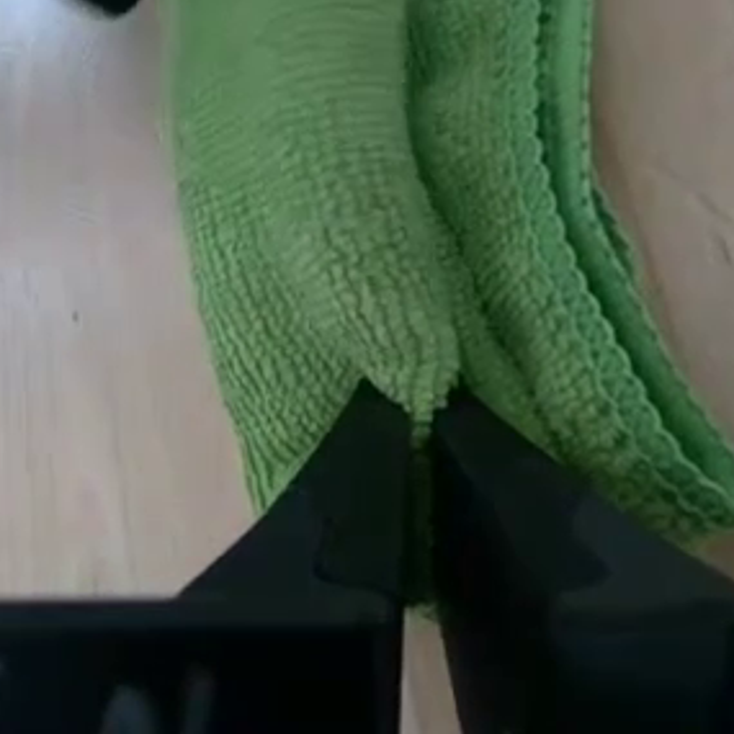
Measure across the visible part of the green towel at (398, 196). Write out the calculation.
Actual size ≈ 5.7 cm
Edge pixels: (189, 251), (591, 147)
Size in the image = √((591 − 189)² + (251 − 147)²) = 415 px
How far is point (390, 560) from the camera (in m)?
0.062
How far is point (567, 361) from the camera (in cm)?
10.1
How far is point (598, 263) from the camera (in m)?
0.106
